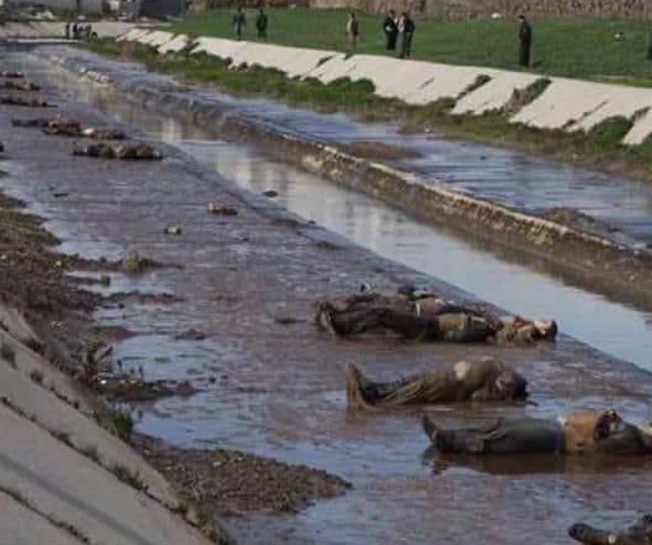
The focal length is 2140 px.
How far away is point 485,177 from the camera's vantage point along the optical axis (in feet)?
103

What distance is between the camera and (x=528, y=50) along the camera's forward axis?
53010 millimetres

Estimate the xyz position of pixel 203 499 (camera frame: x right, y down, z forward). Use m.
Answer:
(-0.64, 1.18, 11.15)

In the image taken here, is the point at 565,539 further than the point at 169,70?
No

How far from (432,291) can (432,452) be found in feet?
21.9

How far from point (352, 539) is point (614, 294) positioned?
1119 cm

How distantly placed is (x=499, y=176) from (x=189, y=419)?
18668 millimetres

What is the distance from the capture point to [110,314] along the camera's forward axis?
58.9 ft

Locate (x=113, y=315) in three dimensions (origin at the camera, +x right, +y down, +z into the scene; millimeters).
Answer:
(-1766, 357, 17864)

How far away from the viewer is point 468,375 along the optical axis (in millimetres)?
13993

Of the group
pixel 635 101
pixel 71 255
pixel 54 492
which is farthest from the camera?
pixel 635 101

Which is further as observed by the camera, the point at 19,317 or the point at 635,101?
the point at 635,101

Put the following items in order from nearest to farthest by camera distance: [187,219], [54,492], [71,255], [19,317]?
[54,492] → [19,317] → [71,255] → [187,219]

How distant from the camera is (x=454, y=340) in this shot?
54.7ft

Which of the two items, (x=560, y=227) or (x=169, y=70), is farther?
(x=169, y=70)

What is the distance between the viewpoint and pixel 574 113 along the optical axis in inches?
1507

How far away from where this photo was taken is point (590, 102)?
126ft

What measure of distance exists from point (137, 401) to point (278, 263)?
7.78 m

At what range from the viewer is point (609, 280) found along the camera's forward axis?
72.3 feet

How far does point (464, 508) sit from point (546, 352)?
525 centimetres

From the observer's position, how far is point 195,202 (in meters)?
28.5

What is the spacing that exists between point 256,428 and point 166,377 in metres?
1.83

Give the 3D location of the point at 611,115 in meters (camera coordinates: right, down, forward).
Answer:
(4.89, -2.70, 36.60)
